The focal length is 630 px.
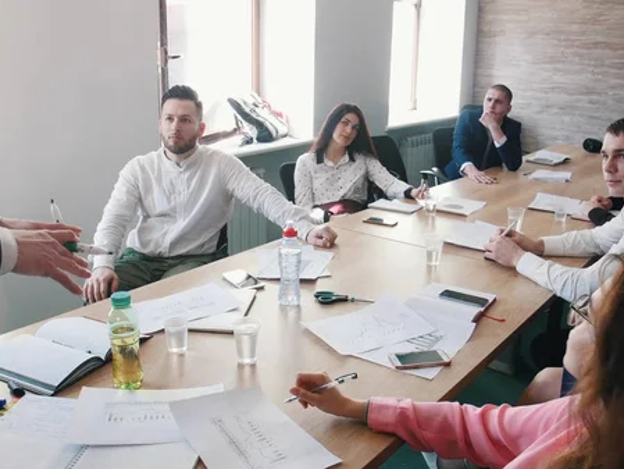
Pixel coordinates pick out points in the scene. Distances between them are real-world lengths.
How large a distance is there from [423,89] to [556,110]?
1.25 meters

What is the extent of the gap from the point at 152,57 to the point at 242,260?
1480 millimetres

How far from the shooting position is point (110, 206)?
273cm

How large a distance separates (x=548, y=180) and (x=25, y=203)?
9.21ft

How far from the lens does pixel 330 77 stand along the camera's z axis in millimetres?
4409

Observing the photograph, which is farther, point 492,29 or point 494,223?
point 492,29

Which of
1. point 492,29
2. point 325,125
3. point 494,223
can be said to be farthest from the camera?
point 492,29

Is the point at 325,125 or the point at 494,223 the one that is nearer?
the point at 494,223

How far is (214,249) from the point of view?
2900 mm

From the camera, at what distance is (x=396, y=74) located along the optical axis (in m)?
5.79

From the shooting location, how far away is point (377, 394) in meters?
1.40

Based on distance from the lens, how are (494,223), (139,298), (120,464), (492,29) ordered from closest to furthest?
(120,464) < (139,298) < (494,223) < (492,29)

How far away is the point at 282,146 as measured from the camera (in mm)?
4181

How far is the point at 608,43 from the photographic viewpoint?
17.4 feet

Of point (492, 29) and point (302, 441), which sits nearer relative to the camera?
point (302, 441)

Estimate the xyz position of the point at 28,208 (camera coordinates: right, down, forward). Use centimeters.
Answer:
(-127, -12, 285)

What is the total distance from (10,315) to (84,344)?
1.58m

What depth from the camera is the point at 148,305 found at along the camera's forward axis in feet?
6.03

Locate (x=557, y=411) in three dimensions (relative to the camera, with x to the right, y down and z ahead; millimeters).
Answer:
(473, 340, 1215)

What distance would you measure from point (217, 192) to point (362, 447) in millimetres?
1827

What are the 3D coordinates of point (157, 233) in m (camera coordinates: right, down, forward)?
(-0.69, -0.01, 2.83)

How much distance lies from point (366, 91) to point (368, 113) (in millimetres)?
176

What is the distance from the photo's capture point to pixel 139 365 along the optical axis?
143cm
